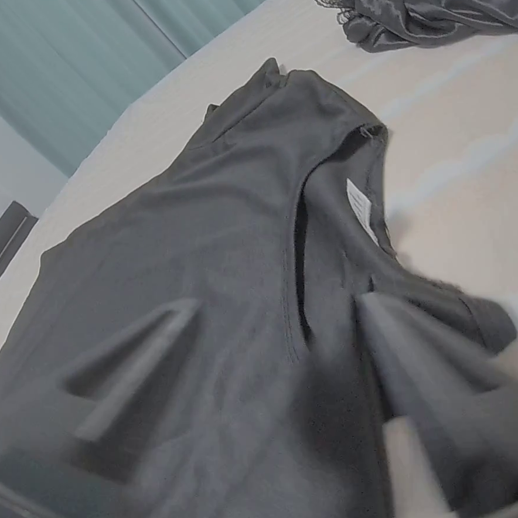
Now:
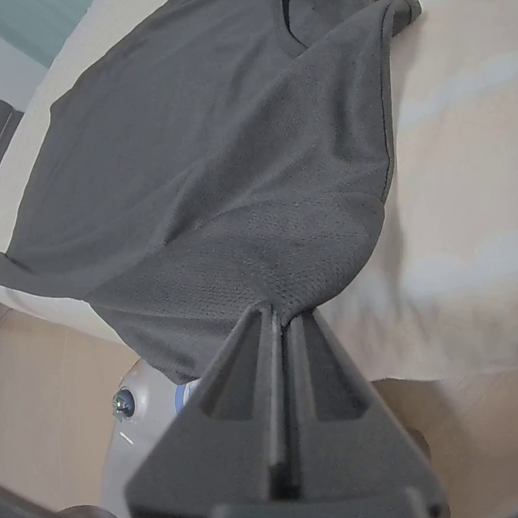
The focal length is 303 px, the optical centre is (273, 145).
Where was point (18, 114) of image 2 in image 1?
[32, 220]
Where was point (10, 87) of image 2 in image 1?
[28, 191]
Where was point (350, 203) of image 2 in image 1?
out of view
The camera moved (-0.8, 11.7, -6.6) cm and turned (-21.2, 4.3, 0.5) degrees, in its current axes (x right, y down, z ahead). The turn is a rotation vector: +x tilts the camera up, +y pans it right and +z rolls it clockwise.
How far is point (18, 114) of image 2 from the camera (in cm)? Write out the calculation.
Match in image 1: (32, 220)
Lens distortion: too large to triangulate
Depth by eye ≈ 192.8 cm
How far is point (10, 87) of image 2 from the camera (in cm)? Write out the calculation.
Match in image 1: (28, 191)
Lens distortion: too large to triangulate
Depth by eye ≈ 193.8 cm
